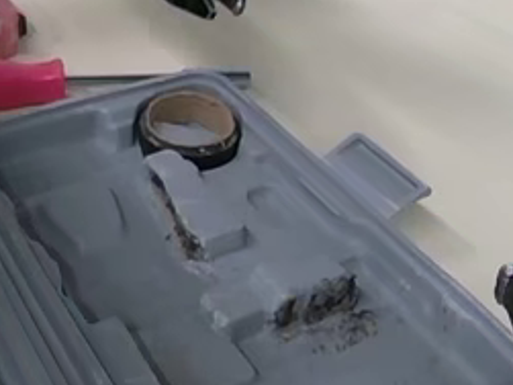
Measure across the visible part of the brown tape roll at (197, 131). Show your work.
Physical span ≈ 4.1 cm
Endpoints: (137, 131), (240, 131)
Span in pixels = 240 - 137 = 103 px
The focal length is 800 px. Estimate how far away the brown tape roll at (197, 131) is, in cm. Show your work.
Distance = focal length × physical span / span in pixels = 800 × 4.1 / 103 = 31.8 cm
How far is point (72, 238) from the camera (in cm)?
28.4
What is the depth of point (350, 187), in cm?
28.7
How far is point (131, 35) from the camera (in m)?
0.401
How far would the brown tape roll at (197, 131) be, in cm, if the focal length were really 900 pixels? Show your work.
Distance = focal length × physical span / span in pixels = 900 × 4.1 / 103 = 35.8 cm
